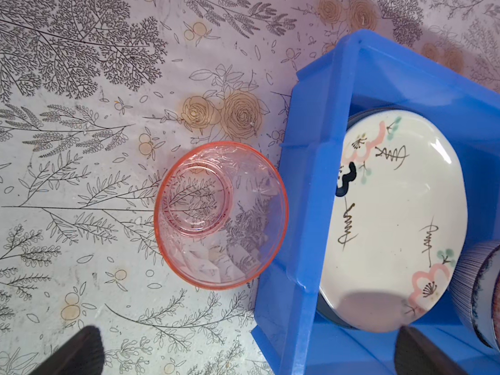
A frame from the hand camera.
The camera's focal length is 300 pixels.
Does the end effector have to travel left to line up with the pink tumbler at (x=222, y=214)? Yes or no?
Answer:
Yes.
Would the hand remain short of the pink tumbler at (x=222, y=214) following a 10cm forward move along its axis? Yes or no?
Answer:
Yes.
